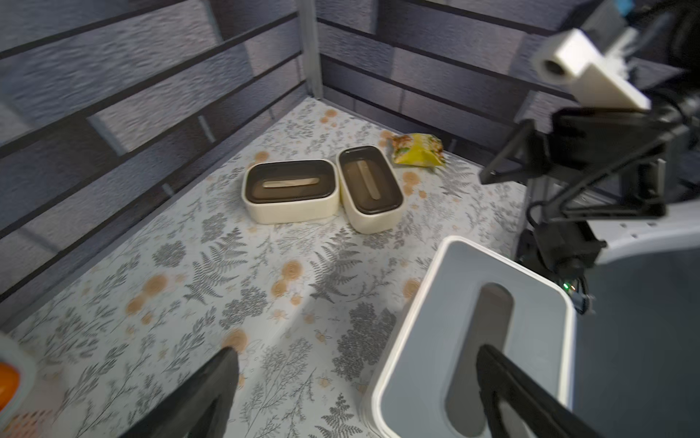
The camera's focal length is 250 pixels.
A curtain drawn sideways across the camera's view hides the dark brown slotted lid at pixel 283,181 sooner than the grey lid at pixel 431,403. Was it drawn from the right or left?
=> left
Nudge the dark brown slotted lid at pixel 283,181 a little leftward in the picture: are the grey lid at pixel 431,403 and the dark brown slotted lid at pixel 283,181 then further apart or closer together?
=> further apart
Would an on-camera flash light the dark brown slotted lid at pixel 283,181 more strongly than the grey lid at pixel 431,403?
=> no
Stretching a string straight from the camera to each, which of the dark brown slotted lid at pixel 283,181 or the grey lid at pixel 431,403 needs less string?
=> the grey lid
